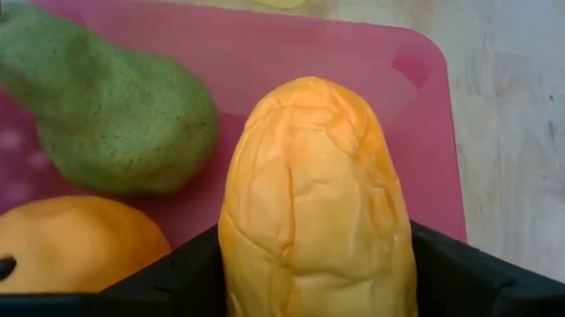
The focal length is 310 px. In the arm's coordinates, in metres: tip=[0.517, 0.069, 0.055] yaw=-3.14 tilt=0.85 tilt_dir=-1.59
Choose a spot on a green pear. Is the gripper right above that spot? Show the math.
Green pear: at (102, 113)
Going straight down, the gripper lands at: (311, 225)
Error right in the picture: about -0.078 m
Error up in the picture: about 0.037 m
Picture right, in the arm's axes = (cos(yaw), sin(yaw)) = (cos(-3.14), sin(-3.14)) = (-1.000, -0.002)
Picture up, in the arm's axes = (-sin(yaw), cos(yaw)) = (0.002, -1.000)
Move = error right * picture right + error up * picture up = -0.078 * (-1.000, -0.002) + 0.037 * (0.002, -1.000) = (0.078, -0.037) m
Target = tip + move = (0.517, 0.069) + (0.078, -0.037) = (0.595, 0.032) m
Length of the move = sqrt(0.078^2 + (-0.037)^2) = 0.086 m
Lined up (within 0.02 m)? 0.086 >= 0.02, so no
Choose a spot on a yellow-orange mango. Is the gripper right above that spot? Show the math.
Yellow-orange mango: at (313, 216)
Going straight down, the gripper lands at: (311, 225)
Error right in the picture: about -0.004 m
Error up in the picture: about -0.011 m (as if seen from straight overhead; perspective puts the point's pixel above the landing spot)
Picture right, in the arm's axes = (cos(yaw), sin(yaw)) = (cos(-3.14), sin(-3.14)) = (-1.000, -0.002)
Picture up, in the arm's axes = (-sin(yaw), cos(yaw)) = (0.002, -1.000)
Move = error right * picture right + error up * picture up = -0.004 * (-1.000, -0.002) + (-0.011) * (0.002, -1.000) = (0.004, 0.011) m
Target = tip + move = (0.517, 0.069) + (0.004, 0.011) = (0.521, 0.080) m
Length of the move = sqrt(0.004^2 + 0.011^2) = 0.012 m
Lined up (within 0.02 m)? 0.012 < 0.02, so yes
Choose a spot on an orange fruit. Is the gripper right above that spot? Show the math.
Orange fruit: at (60, 245)
Going straight down, the gripper lands at: (311, 225)
Error right in the picture: about -0.078 m
Error up in the picture: about -0.012 m
Picture right, in the arm's axes = (cos(yaw), sin(yaw)) = (cos(-3.14), sin(-3.14)) = (-1.000, -0.002)
Picture up, in the arm's axes = (-sin(yaw), cos(yaw)) = (0.002, -1.000)
Move = error right * picture right + error up * picture up = -0.078 * (-1.000, -0.002) + (-0.012) * (0.002, -1.000) = (0.078, 0.012) m
Target = tip + move = (0.517, 0.069) + (0.078, 0.012) = (0.595, 0.081) m
Length of the move = sqrt(0.078^2 + 0.012^2) = 0.079 m
Lined up (within 0.02 m)? 0.079 >= 0.02, so no
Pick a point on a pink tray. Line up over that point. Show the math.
Pink tray: at (421, 67)
Going straight down, the gripper lands at: (311, 225)
Error right in the picture: about 0.086 m
Error up in the picture: about 0.128 m
Picture right, in the arm's axes = (cos(yaw), sin(yaw)) = (cos(-3.14), sin(-3.14)) = (-1.000, -0.002)
Picture up, in the arm's axes = (-sin(yaw), cos(yaw)) = (0.002, -1.000)
Move = error right * picture right + error up * picture up = 0.086 * (-1.000, -0.002) + 0.128 * (0.002, -1.000) = (-0.086, -0.128) m
Target = tip + move = (0.517, 0.069) + (-0.086, -0.128) = (0.431, -0.059) m
Length of the move = sqrt((-0.086)^2 + (-0.128)^2) = 0.154 m
Lined up to begin with (within 0.02 m)? 0.154 >= 0.02, so no
